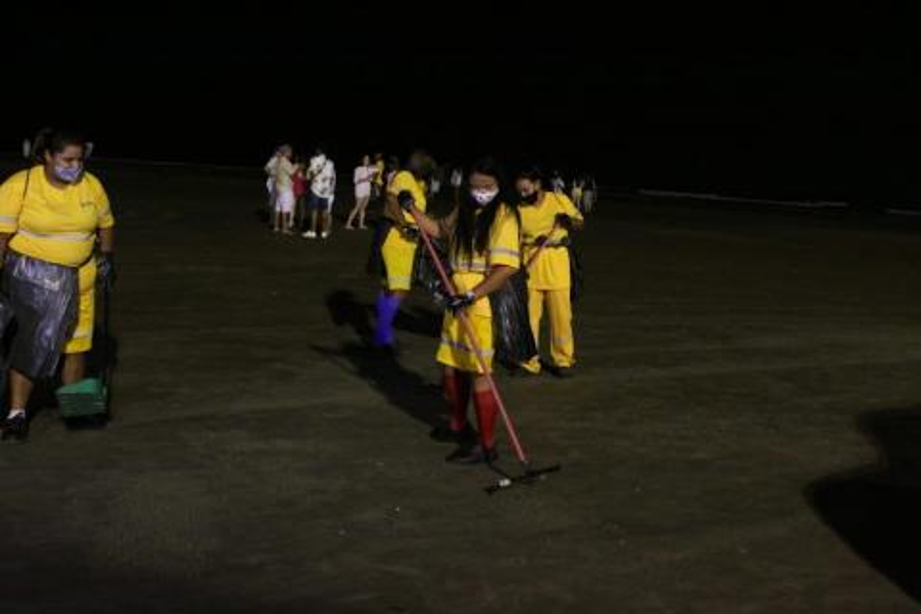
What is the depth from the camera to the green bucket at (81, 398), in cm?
854.7
